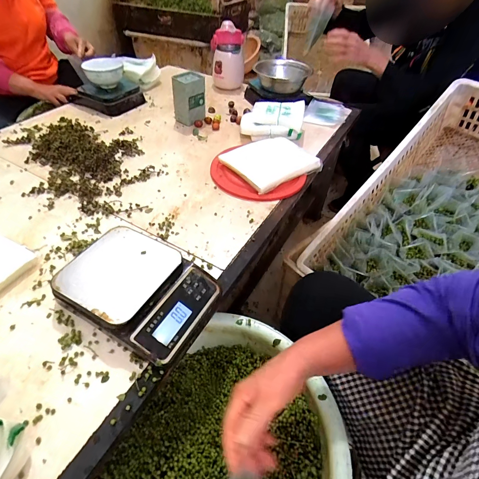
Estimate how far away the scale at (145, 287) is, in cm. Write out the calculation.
Edges: (81, 252), (202, 328)
Real size ≈ 21.7 cm
Size in the image = sqrt((202 - 81)^2 + (328 - 252)^2) = 143 px
Focal length ≈ 290 px
Depth = focal length * real size / size in the image = 290 * 21.7 / 143 = 44.0 cm
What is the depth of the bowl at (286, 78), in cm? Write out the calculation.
Edges: (253, 69), (312, 72)
Real size ≈ 19.6 cm
Size in the image = sqrt((312 - 253)^2 + (72 - 69)^2) = 59 px
Depth = focal length * real size / size in the image = 290 * 19.6 / 59 = 96.3 cm
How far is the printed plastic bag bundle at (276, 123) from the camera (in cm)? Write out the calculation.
Edges: (240, 120), (303, 120)
Real size ≈ 17.9 cm
Size in the image = 303 - 240 = 63 px
Depth = focal length * real size / size in the image = 290 * 17.9 / 63 = 82.4 cm
